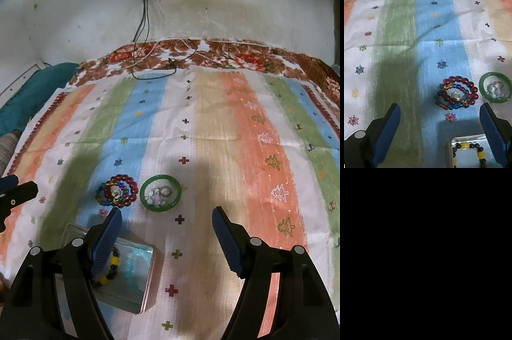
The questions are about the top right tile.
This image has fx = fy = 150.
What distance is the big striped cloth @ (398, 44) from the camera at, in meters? Close to 0.344 m.
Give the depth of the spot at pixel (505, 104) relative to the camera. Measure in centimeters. The spot at pixel (505, 104) sits about 27.4 cm away.
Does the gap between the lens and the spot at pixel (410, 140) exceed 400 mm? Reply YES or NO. NO
